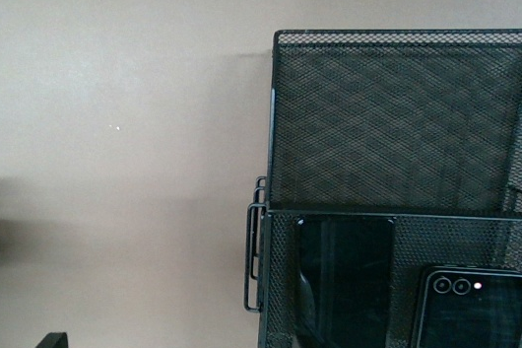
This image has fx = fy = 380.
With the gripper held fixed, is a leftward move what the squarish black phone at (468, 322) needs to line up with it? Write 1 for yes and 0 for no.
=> 1
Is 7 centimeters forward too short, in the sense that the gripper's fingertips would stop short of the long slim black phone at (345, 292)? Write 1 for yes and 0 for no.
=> 1
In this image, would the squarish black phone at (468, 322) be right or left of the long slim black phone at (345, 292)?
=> right
